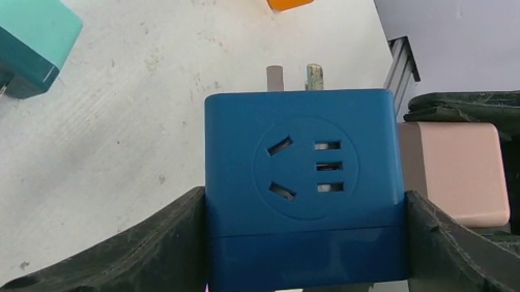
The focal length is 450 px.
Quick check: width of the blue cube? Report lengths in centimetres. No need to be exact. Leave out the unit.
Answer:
6
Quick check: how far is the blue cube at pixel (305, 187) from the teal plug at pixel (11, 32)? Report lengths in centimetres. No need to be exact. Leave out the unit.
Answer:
16
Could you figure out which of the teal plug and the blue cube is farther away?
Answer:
teal plug
